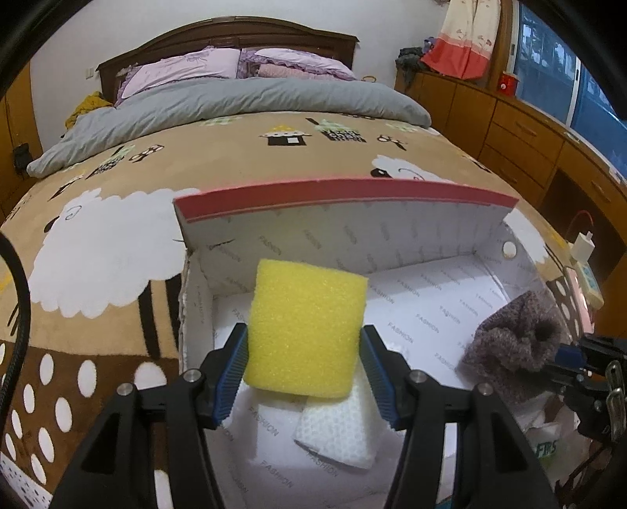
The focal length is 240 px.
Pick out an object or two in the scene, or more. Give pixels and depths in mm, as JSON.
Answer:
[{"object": "box", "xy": [352, 195], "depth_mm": 126}, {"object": "yellow sponge", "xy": [308, 328], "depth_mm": 112}, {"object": "bed", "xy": [98, 242], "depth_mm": 208}, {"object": "white sponge", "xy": [336, 434], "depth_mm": 102}]

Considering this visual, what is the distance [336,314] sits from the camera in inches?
4.49

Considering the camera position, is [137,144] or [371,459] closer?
[371,459]

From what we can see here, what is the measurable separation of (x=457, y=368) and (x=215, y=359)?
0.164 metres

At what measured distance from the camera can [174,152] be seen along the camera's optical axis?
397 mm

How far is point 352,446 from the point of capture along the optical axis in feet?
0.319

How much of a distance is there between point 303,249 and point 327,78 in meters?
1.392

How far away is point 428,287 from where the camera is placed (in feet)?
0.615

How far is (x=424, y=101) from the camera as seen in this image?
1378 millimetres

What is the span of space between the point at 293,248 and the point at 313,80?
0.852 metres

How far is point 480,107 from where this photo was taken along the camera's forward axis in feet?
3.091

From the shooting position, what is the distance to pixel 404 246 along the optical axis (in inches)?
7.01

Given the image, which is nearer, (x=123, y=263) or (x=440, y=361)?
(x=440, y=361)

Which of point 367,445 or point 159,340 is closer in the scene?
point 367,445

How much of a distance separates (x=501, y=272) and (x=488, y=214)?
7.2cm

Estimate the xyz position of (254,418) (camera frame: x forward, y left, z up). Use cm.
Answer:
(11.9, 2.9, -8.9)

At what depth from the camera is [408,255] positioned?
0.191 meters

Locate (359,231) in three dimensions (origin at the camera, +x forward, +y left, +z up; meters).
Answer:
(0.152, -0.036, 0.023)
